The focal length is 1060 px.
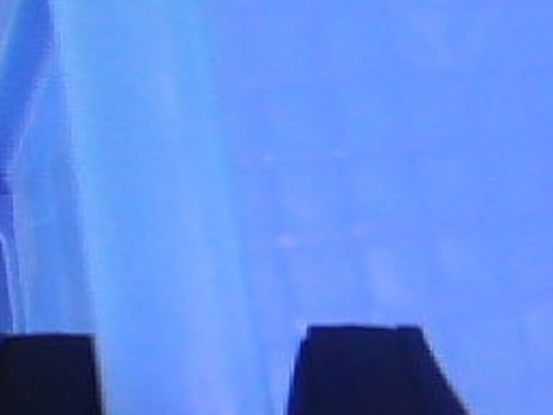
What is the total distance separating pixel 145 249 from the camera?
4.06 inches

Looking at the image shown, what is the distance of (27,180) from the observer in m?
0.218

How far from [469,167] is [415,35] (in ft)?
0.132

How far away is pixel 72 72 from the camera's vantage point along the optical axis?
0.107 meters

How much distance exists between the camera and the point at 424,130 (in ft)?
0.988

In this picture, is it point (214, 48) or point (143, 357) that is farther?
point (214, 48)

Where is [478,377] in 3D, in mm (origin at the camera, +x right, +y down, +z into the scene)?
(51, 43, 284)

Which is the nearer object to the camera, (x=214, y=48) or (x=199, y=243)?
(x=199, y=243)

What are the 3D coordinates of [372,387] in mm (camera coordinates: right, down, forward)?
(8, 16, 96)

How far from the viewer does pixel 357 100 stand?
298 mm

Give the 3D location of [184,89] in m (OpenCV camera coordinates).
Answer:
(-0.010, -0.012, 0.111)

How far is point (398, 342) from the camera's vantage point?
0.102m

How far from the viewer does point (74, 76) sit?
0.107 meters

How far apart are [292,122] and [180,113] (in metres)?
0.183

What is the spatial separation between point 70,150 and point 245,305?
26 millimetres

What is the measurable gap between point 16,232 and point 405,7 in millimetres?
134

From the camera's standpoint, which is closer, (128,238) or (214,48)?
(128,238)

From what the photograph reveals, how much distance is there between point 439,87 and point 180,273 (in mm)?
214

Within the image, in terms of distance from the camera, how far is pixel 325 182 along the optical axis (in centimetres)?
28.9

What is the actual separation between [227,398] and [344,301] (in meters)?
0.173

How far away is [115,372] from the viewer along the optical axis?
0.319 feet
